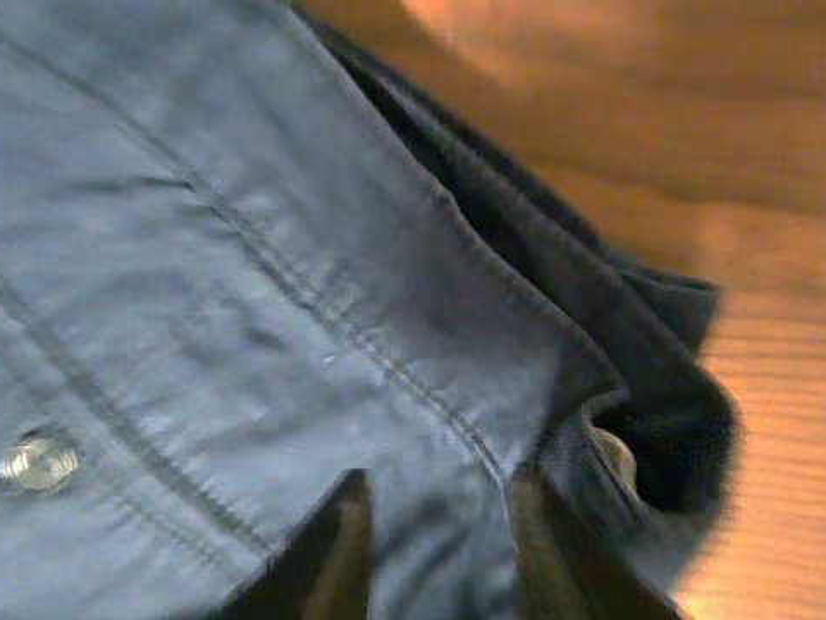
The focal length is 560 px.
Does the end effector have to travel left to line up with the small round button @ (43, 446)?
yep

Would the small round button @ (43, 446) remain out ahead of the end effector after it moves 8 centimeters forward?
nope

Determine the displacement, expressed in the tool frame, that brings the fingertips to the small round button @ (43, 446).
left: 11.1 centimeters, down: 2.9 centimeters, forward: 5.3 centimeters

